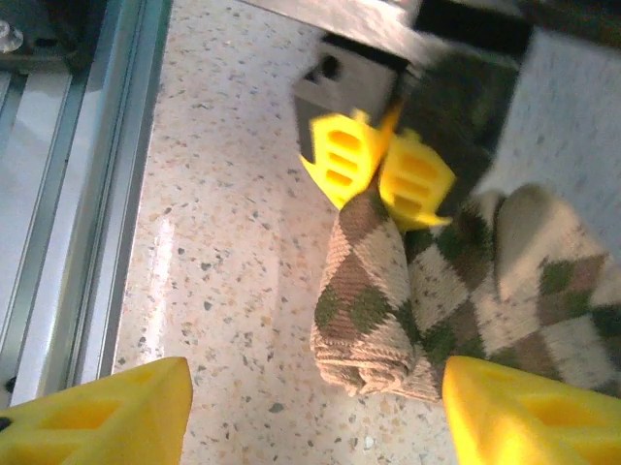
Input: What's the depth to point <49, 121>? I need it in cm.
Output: The estimated depth of point <49, 121> from the camera is 18.1 centimeters.
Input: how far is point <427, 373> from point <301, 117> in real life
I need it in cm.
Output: The straight-line distance between point <301, 117> and point <427, 373> is 9.8 centimeters.
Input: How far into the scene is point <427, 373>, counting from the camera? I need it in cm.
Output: Point <427, 373> has a depth from the camera of 13.5 centimeters.
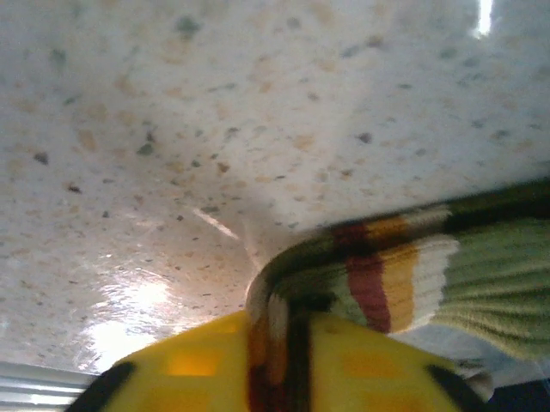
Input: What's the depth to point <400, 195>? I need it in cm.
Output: The estimated depth of point <400, 195> from the camera is 7.8 centimeters.
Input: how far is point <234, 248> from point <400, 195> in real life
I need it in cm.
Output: The straight-line distance between point <400, 195> and point <234, 248> is 4.3 centimeters.
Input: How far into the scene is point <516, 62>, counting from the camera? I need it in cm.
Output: Point <516, 62> has a depth from the camera of 5.3 centimeters.
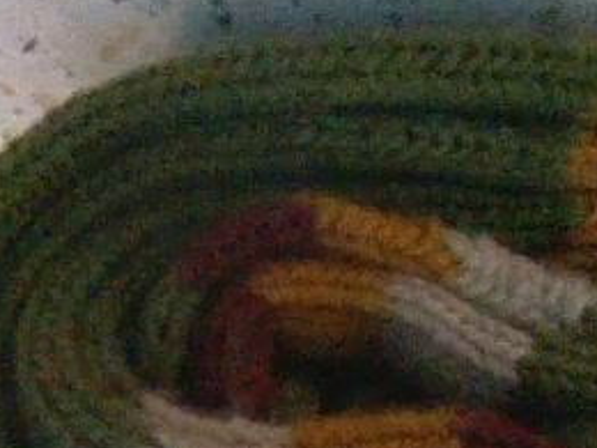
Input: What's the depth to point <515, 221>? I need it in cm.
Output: The estimated depth of point <515, 221> from the camera is 6.8 centimeters.
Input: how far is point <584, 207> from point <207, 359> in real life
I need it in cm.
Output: The straight-line distance between point <207, 359> and point <584, 207> is 3.0 centimeters.
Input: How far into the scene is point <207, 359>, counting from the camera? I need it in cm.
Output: Point <207, 359> has a depth from the camera of 6.2 centimeters.
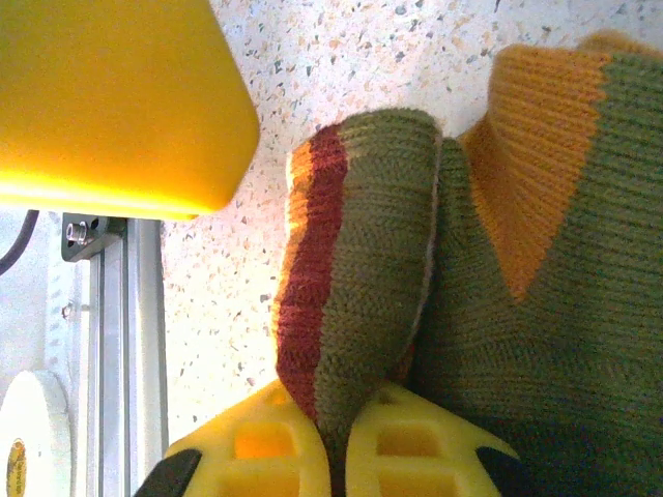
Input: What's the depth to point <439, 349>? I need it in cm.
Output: The estimated depth of point <439, 349> from the camera is 8.9 centimeters.
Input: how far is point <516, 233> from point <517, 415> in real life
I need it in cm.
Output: The straight-line distance between point <517, 415> and point <516, 233> is 3.6 centimeters.
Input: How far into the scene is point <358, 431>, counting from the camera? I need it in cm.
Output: Point <358, 431> has a depth from the camera of 6.8 centimeters.
